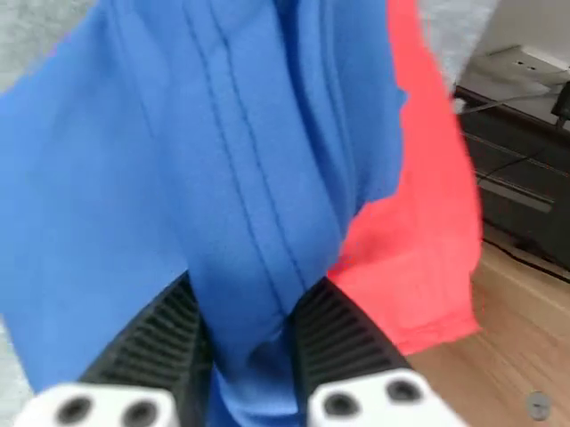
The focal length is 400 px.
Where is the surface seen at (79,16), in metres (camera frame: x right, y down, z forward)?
(-0.098, -0.095, 0.199)

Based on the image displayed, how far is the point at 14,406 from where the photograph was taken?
249 millimetres

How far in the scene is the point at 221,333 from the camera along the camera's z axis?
111 millimetres

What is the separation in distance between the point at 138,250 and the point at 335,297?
0.101 meters

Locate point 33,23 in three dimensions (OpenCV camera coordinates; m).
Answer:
(-0.122, -0.091, 0.199)

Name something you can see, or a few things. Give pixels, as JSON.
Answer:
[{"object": "wooden floor", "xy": [508, 357]}, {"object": "red shirt", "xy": [418, 240]}, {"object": "blue shirt", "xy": [205, 169]}]

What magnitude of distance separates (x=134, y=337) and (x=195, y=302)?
21 millimetres

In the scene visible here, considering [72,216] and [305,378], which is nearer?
[305,378]

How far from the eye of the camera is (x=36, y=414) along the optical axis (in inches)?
2.73

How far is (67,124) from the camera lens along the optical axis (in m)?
0.157

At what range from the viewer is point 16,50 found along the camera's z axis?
202mm

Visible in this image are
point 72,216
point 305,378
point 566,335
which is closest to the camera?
point 305,378

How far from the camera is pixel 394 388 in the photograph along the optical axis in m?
0.079

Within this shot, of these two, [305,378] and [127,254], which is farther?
[127,254]

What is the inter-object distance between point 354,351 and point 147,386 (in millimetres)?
44

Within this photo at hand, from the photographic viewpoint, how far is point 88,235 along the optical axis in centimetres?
17.1

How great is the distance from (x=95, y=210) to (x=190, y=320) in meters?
0.092

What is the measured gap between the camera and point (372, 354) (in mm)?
89
